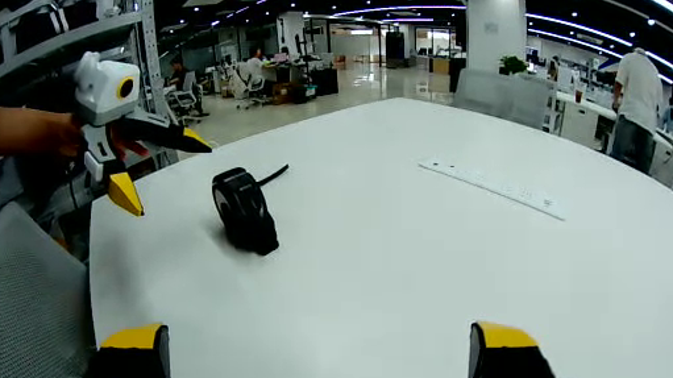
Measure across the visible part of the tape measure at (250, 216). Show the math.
Actual size ≈ 9.1 cm
Endpoints: (250, 173), (250, 249)
Size in the image = 249 − 173 = 76 px
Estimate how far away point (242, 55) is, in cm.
562.7
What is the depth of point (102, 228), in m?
0.379
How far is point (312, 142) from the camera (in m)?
0.645
